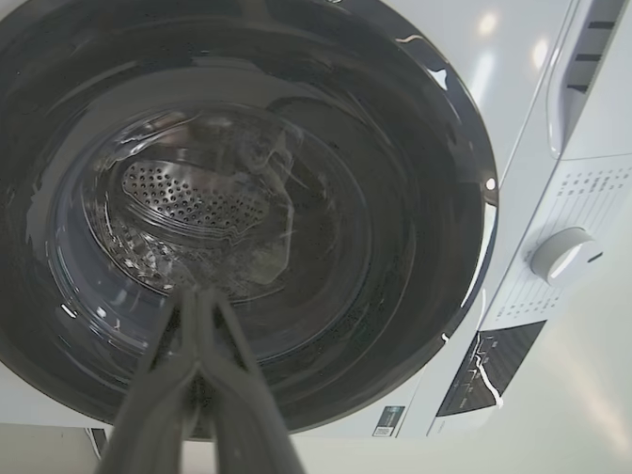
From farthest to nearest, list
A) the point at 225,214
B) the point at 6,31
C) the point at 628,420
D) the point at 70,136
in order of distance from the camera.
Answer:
the point at 628,420
the point at 225,214
the point at 70,136
the point at 6,31

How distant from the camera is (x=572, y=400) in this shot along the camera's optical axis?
0.713 meters

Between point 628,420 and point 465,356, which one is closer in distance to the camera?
point 465,356

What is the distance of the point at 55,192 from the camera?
1.153 ft

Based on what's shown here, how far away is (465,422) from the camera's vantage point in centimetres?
65.0

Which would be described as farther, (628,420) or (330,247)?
(628,420)

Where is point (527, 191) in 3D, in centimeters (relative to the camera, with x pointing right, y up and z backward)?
(17.2, 3.8, -43.3)

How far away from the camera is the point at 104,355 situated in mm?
441

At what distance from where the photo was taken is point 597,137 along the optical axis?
1.360 feet

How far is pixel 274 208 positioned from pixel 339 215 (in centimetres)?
6.2

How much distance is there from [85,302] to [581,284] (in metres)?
0.520

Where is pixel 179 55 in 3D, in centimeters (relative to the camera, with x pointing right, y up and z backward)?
(-9.1, 12.4, -29.6)

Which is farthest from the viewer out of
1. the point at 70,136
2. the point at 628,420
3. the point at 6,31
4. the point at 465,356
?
the point at 628,420

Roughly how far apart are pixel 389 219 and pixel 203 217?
0.558 feet

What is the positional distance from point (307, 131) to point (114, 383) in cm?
32.3

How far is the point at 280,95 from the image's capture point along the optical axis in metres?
0.336

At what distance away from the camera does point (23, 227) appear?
0.350 m

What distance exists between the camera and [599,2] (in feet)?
1.138

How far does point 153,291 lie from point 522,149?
36.5cm

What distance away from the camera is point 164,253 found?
45.5 cm

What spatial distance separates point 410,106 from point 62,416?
0.552 metres

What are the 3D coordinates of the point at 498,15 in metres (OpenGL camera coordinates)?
(0.119, 0.148, -0.338)
